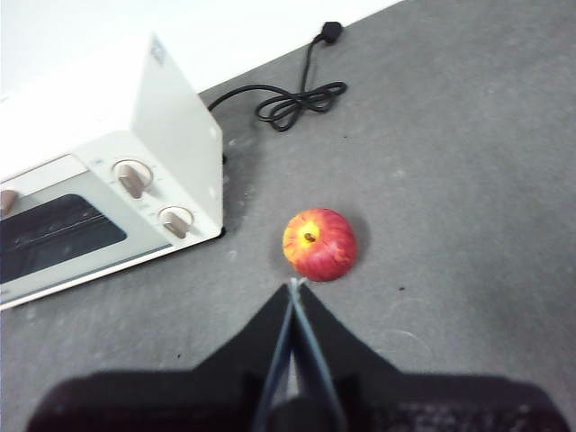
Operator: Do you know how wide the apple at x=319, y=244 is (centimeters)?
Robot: I'd put it at 7.6 cm.
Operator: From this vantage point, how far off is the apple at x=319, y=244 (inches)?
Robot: Around 15.4 in.
